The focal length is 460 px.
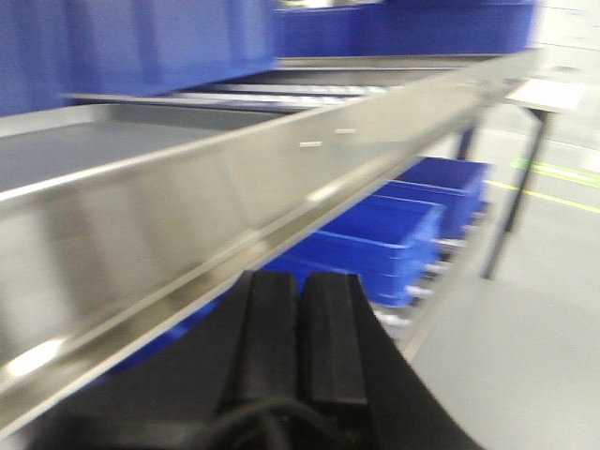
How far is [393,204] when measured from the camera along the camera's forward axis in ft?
3.593

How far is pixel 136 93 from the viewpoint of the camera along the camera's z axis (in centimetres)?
54.4

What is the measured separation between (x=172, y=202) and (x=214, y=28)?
48.6 cm

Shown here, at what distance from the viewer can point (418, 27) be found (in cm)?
134.1

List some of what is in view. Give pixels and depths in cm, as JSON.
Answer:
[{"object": "steel beam", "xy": [235, 187], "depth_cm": 27.8}]

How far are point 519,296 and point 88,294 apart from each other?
6.392 feet

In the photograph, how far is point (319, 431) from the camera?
0.234 feet

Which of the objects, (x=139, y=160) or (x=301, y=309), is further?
(x=139, y=160)

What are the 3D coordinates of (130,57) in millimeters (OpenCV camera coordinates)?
(-182, -168, 540)

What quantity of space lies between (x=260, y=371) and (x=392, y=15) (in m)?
1.430

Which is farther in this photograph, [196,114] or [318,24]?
[318,24]

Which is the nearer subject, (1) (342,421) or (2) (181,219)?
(1) (342,421)

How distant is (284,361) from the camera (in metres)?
0.082

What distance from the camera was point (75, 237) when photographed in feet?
0.646

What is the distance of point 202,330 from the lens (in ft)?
0.289

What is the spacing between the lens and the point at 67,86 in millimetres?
525

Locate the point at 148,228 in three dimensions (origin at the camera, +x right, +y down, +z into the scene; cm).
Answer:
(-6.8, 1.2, 22.8)

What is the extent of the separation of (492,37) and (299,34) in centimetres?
53.1
